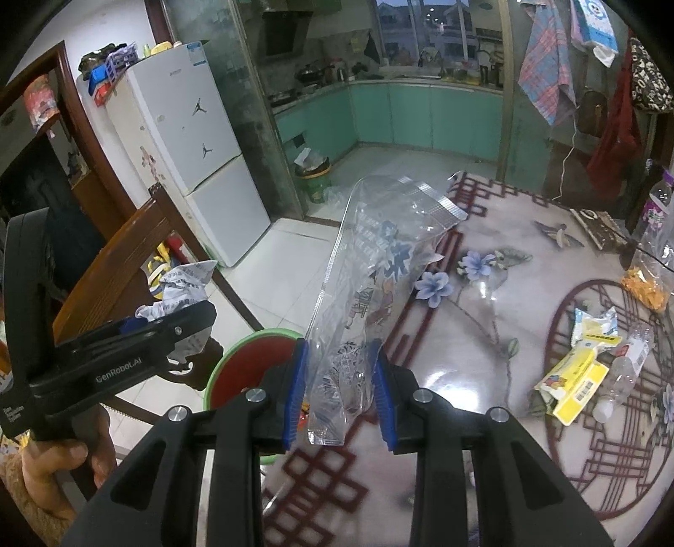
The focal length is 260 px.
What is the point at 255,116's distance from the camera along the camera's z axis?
1.296 m

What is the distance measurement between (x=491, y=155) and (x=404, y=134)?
91.0 centimetres

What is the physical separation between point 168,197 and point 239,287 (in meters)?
1.187

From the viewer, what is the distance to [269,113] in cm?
125.3

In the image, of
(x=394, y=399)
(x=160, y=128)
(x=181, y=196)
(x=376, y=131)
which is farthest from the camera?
(x=376, y=131)

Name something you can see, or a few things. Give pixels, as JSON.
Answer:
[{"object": "yellow packet", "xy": [576, 378]}]

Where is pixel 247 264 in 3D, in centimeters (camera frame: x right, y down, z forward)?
(-60.3, -12.6, 165.8)

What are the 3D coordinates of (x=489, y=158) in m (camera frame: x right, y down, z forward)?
(1.448, -1.199, 1.956)

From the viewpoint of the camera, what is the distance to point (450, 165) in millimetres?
2023

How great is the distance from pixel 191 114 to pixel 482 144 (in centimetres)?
235.4

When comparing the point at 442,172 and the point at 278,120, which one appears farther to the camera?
the point at 442,172

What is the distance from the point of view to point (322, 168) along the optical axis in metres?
1.760

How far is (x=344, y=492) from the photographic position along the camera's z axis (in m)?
0.219

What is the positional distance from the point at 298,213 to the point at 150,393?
62.79 inches

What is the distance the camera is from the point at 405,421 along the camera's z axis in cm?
6.6

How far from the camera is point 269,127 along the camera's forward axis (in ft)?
4.335

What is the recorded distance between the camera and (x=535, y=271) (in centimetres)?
35.0

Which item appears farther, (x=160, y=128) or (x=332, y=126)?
(x=332, y=126)
